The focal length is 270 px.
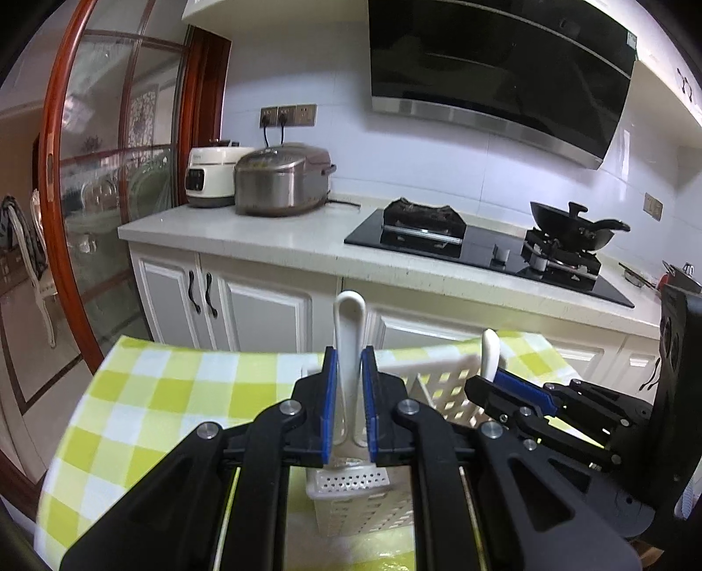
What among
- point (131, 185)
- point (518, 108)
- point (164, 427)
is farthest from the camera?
point (131, 185)

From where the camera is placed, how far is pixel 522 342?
17.39 inches

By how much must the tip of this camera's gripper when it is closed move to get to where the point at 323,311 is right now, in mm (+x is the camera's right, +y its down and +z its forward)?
(-57, 13, 451)

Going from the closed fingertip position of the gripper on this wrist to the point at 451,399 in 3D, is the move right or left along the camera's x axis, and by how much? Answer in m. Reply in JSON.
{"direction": "right", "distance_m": 0.079}

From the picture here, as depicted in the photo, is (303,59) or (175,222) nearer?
(175,222)

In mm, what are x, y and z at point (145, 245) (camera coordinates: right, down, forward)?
(-630, -134, 652)

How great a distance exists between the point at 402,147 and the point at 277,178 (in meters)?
0.51

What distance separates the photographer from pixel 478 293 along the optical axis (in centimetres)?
45.1

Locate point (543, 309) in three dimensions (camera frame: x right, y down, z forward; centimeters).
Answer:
(37.5, 3.9, 42.7)

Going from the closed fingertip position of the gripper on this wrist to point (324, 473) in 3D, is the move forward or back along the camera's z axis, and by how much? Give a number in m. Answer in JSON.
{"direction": "back", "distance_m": 0.034}

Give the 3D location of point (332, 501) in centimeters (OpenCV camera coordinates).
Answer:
(-0.8, 9.7, 9.6)

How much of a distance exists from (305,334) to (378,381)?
54.7 cm

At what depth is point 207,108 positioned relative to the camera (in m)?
0.93

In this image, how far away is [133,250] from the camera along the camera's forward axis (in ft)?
2.24

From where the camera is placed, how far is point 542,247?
619mm

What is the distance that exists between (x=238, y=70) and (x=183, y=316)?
43.59 inches

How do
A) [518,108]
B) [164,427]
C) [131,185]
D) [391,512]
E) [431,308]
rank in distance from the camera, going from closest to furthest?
[391,512]
[164,427]
[431,308]
[518,108]
[131,185]

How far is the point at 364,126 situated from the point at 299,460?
106.6 centimetres

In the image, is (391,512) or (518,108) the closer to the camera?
(391,512)

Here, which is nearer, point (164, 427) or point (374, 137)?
point (164, 427)

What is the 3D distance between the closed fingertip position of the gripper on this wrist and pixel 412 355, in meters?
0.29

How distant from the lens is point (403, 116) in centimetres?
84.4

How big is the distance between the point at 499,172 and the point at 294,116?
0.84 m

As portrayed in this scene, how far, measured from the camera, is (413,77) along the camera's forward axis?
2.127 feet

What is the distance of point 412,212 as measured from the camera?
2.176ft

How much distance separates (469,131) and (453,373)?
96.6 centimetres

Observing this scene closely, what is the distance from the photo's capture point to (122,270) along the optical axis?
828 millimetres
